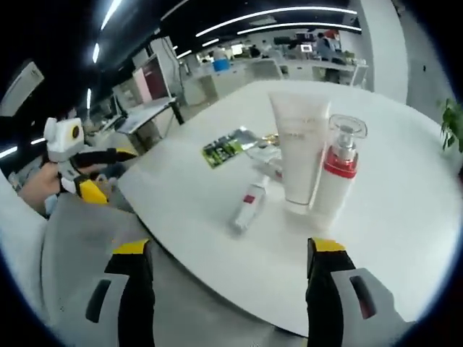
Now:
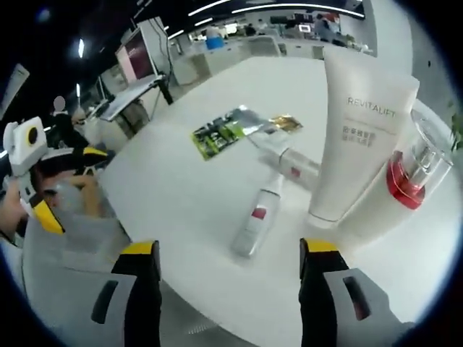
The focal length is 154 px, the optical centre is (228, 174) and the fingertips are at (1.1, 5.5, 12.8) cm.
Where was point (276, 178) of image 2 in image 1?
[263, 178]
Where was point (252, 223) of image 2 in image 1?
[243, 207]
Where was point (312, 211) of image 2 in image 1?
[288, 197]
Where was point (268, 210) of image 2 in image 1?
[255, 197]
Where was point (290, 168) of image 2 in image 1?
[274, 171]
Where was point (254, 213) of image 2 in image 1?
[245, 200]
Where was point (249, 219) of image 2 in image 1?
[242, 204]
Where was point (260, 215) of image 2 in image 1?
[249, 200]
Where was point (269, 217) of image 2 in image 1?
[256, 202]
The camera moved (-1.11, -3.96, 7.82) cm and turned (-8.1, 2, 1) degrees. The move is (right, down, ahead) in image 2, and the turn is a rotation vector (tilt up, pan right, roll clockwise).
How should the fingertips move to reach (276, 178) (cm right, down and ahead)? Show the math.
Same point in image 1: (263, 178)
Lens distortion: small
With the camera's turn undone = (263, 178) rotated by (8.1, -2, -1) degrees = (257, 156)
Disparity in y = 156 - 178 = -22 px
Pixels from centre = 156 - 174 = -18 px
Depth = (focal length * move down - pixels from centre * move ahead) / disparity = (154 * (-3.96) - (-18) * 7.82) / (-22) = (-609.84 - (-140.76)) / (-22) = -469.08 / (-22) = 21.3 cm
Right of the camera: about 6.9 cm
Down from the camera: about 0.6 cm
Offset = (right, down, depth) - fingertips = (6.9, 0.6, 21.3) - (1.1, 5.5, 12.8) = (5.8, -4.9, 8.5) cm
If I closed now, would that point be between the fingertips? no
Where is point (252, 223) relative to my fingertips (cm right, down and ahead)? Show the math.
Same point in image 1: (243, 207)
Lens distortion: small
With the camera's turn undone = (243, 207) rotated by (8.1, -2, -1) degrees = (238, 184)
Disparity in y = 184 - 223 = -39 px
Pixels from centre = 184 - 174 = 10 px
Depth = (focal length * move down - pixels from centre * move ahead) / disparity = (154 * (-3.96) - 10 * 7.82) / (-39) = (-609.84 - 78.2) / (-39) = -688.04 / (-39) = 17.6 cm
Right of the camera: about 2.8 cm
Down from the camera: about 5.9 cm
Offset = (right, down, depth) - fingertips = (2.8, 5.9, 17.6) - (1.1, 5.5, 12.8) = (1.7, 0.4, 4.8) cm
If I closed now, would that point be between the fingertips? no
